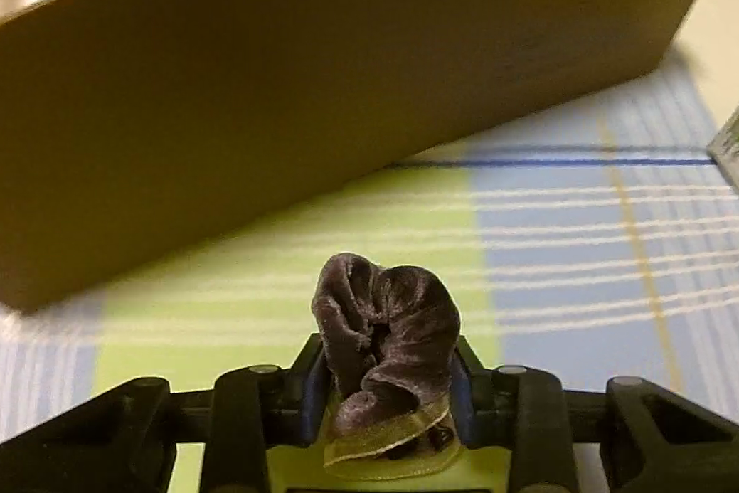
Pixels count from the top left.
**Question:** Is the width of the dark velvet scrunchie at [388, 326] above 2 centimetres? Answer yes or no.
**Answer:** yes

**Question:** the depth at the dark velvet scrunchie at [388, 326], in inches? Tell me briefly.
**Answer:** The distance from the camera to the dark velvet scrunchie at [388, 326] is 5.6 inches.

